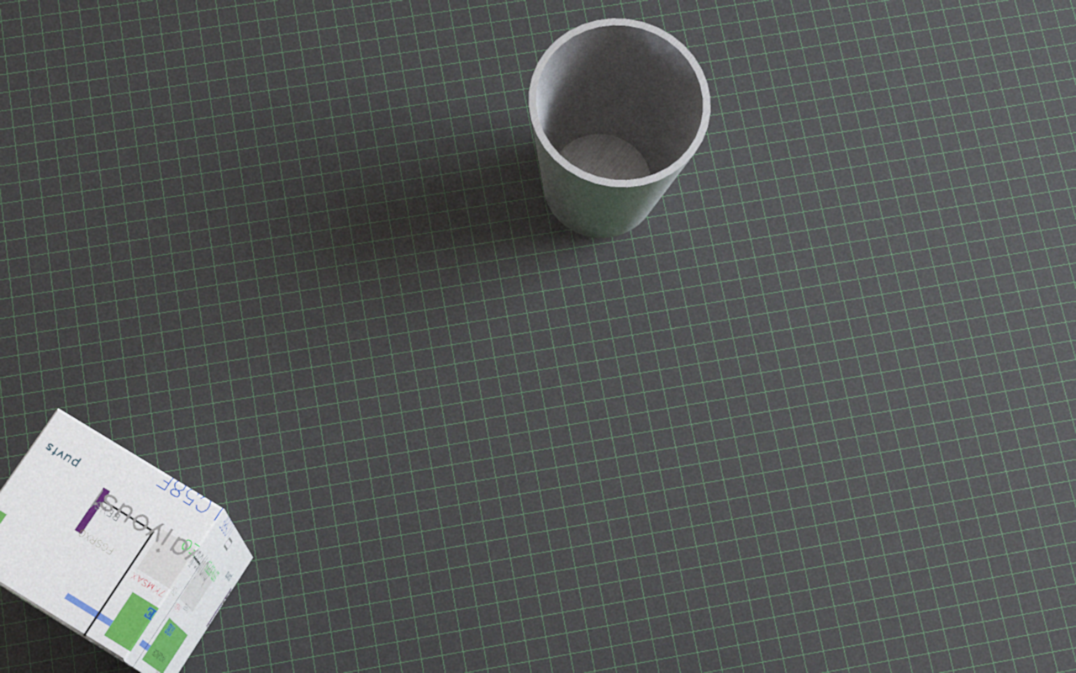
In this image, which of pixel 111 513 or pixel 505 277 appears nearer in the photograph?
pixel 111 513

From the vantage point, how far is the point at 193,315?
83.2 cm

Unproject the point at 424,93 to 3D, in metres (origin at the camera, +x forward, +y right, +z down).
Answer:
(0.869, -0.054, -0.116)

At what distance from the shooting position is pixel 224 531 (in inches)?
28.19

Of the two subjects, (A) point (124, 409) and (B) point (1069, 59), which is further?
(B) point (1069, 59)

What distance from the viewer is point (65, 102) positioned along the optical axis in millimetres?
857

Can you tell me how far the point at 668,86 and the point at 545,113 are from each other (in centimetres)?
5.6

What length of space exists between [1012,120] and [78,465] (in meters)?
0.474

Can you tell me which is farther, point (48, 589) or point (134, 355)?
point (134, 355)

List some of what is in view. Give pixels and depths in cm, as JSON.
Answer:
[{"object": "cup", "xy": [614, 122], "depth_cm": 85.2}]

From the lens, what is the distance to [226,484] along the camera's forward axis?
811 millimetres

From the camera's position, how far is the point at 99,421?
0.815 metres

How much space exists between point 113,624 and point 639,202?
28.6 cm

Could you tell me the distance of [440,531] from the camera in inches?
31.89

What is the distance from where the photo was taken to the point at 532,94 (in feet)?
2.513

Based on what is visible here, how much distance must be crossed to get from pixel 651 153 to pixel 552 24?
87 mm

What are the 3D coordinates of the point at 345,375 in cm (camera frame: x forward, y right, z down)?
(82.8, -8.8, 1.8)

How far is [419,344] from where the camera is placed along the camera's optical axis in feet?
2.735
